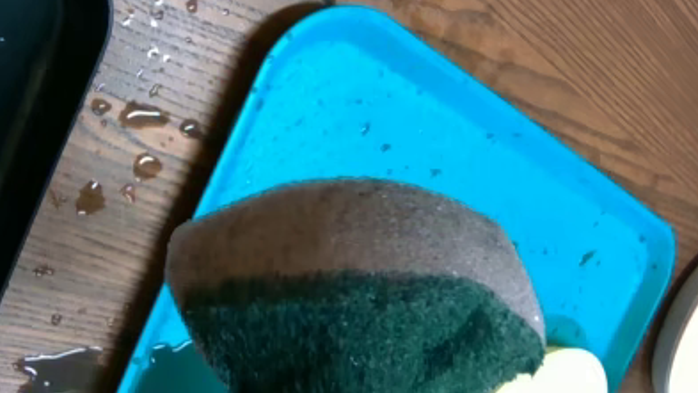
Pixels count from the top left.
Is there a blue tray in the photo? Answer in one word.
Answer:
Yes
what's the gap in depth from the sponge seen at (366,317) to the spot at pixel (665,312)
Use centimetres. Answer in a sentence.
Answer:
The distance from the camera to the spot at pixel (665,312) exceeds that to the sponge seen at (366,317) by 45.3 cm.
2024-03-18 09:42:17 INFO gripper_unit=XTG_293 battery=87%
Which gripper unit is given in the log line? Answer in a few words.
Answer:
XTG_293
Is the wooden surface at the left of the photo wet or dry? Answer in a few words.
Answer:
wet, with drops on it
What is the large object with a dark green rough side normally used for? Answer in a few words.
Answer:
scrubbing and cleaning dishes
